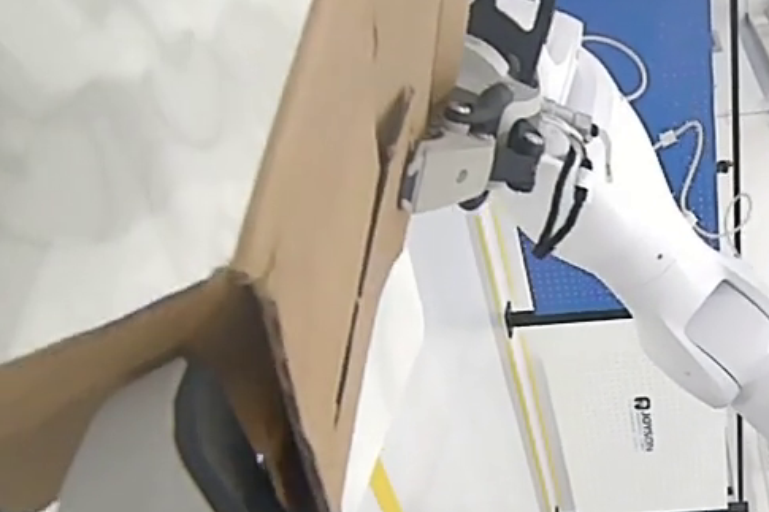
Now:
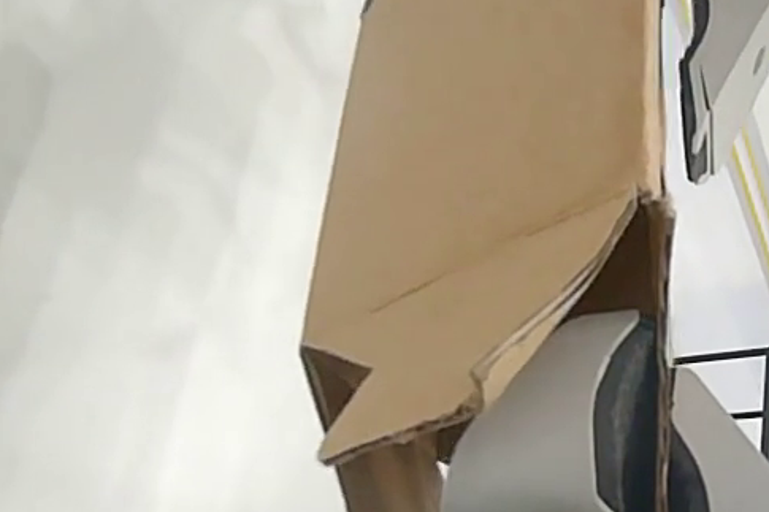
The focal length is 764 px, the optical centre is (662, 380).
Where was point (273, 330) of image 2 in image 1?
out of view
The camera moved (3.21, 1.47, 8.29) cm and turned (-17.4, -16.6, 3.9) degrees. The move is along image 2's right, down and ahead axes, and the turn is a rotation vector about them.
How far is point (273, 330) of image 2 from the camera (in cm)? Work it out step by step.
Match in image 1: out of view, so can't triangulate
Depth: about 31.6 cm
